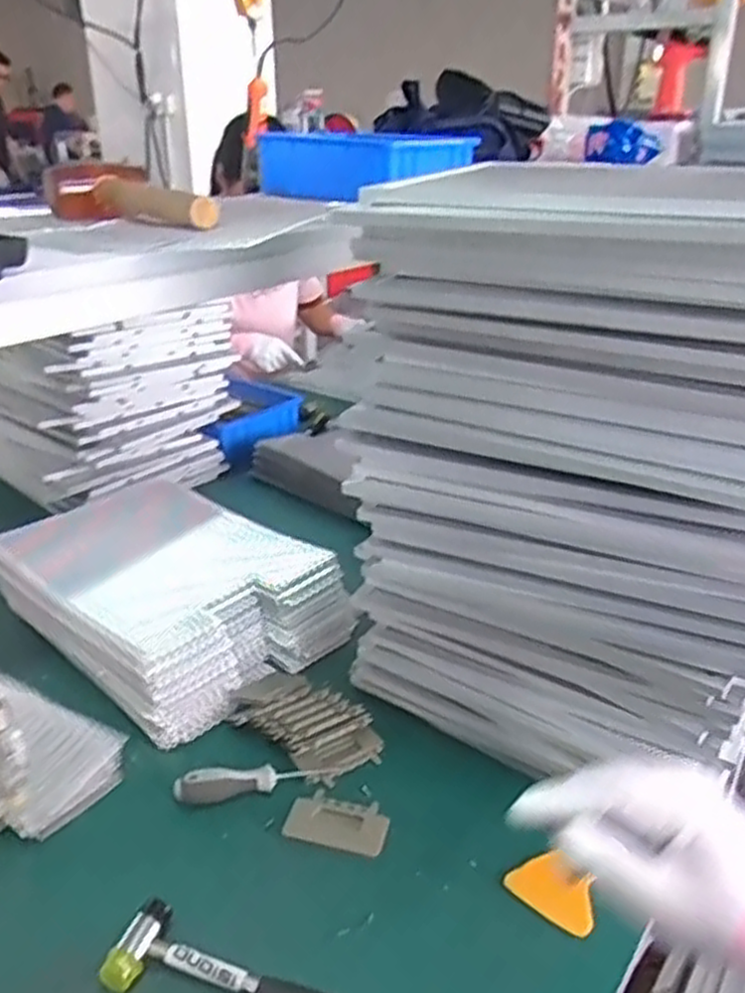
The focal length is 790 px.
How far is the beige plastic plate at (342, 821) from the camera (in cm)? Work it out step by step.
Edge pixels: (289, 811), (387, 834)
Physical span across the view ≈ 8.9 cm
Span in the image = √((387 - 289)² + (834 - 811)²) = 101 px
Depth = focal length × physical span / span in the image = 790 × 8.9 / 101 = 69.6 cm
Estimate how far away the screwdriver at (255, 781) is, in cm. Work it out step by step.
Edge pixels: (173, 787), (338, 773)
Physical span across the view ≈ 15.3 cm
Span in the image = √((338 - 173)² + (787 - 773)²) = 166 px
Depth = focal length × physical span / span in the image = 790 × 15.3 / 166 = 72.8 cm
